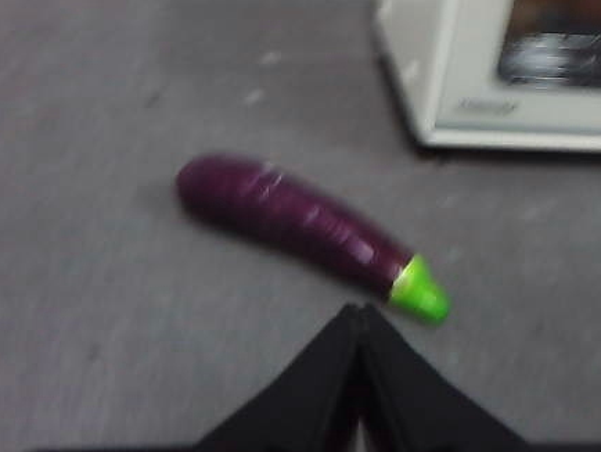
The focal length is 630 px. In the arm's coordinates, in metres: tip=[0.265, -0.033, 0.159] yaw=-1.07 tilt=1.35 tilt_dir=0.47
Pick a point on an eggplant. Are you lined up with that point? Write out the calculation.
Eggplant: at (244, 196)
Where the gripper would land if it went straight down: below the image
Offset right in the image ≈ -0.051 m
Offset up in the image ≈ 0.201 m
Image right, in the arm's axes = (cos(yaw), sin(yaw)) = (cos(-1.07), sin(-1.07)) = (0.480, -0.877)
Image up, in the arm's axes = (-sin(yaw), cos(yaw)) = (0.877, 0.480)
Move = offset right × image right + offset up × image up = -0.051 × (0.480, -0.877) + 0.201 × (0.877, 0.480) = (0.152, 0.141) m
Goal = tip + move = (0.265, -0.033) + (0.152, 0.141) = (0.417, 0.108) m
Length of the move = √(0.152² + 0.141²) = 0.207 m
Lined up (within 0.02 m)? 0.207 ≥ 0.02, so no
